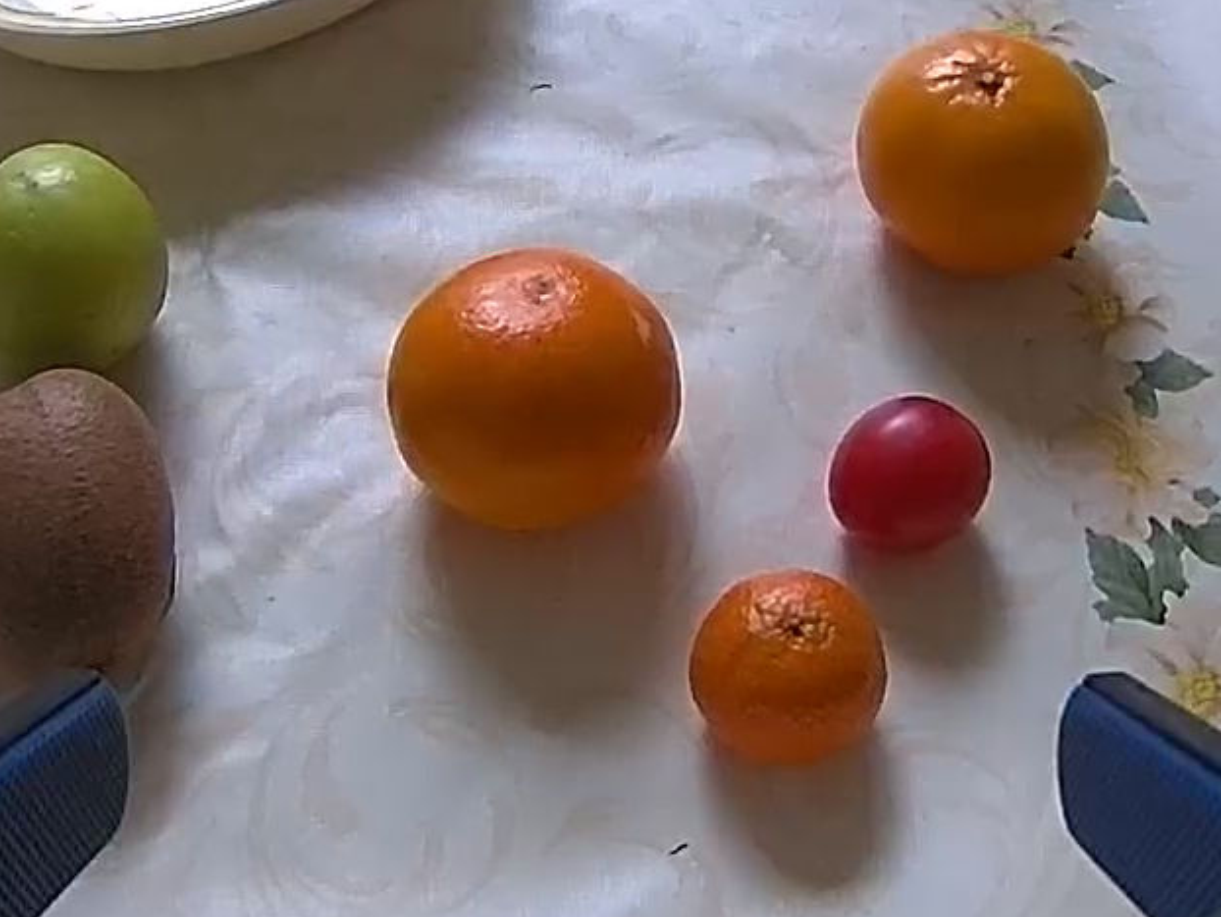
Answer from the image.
In standard image coordinates, is the x value of the tomato located at (905, 472) less than half the image width?
=> no
Because of the tomato located at (905, 472), which side of the frame is the safe lane, right or left?
=> left
